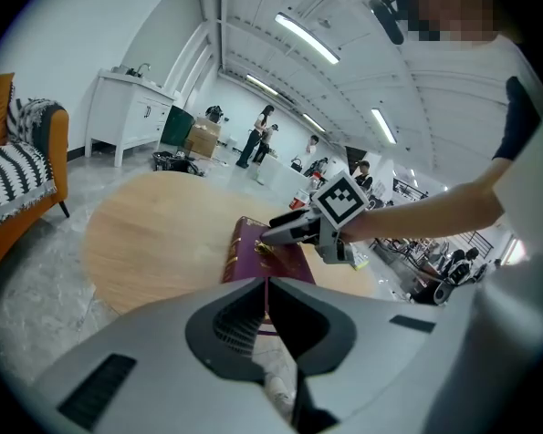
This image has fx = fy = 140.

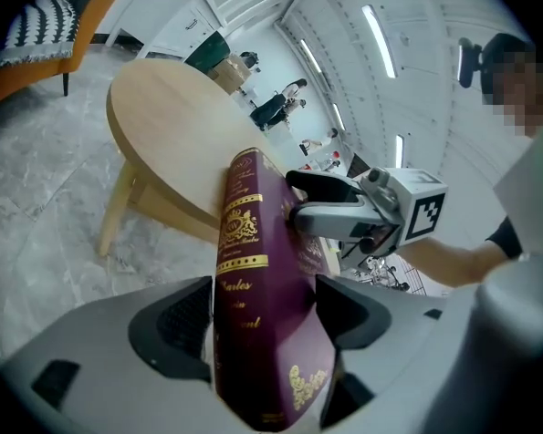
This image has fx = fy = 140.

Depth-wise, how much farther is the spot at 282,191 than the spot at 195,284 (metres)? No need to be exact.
0.1

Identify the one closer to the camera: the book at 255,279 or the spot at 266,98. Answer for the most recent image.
book at 255,279

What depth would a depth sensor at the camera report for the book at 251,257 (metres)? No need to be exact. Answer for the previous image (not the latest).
0.2

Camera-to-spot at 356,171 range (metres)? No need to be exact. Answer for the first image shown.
4.5

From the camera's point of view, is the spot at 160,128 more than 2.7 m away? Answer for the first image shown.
nope

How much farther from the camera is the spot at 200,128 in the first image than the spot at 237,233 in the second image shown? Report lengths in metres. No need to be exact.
2.0

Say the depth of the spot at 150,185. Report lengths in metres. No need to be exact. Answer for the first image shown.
0.3

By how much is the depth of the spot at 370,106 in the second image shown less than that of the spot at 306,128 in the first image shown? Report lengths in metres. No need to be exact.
2.3

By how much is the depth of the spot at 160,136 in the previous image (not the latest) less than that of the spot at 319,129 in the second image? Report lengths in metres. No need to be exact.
3.4

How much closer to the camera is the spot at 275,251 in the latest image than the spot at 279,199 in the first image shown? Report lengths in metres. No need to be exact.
2.5

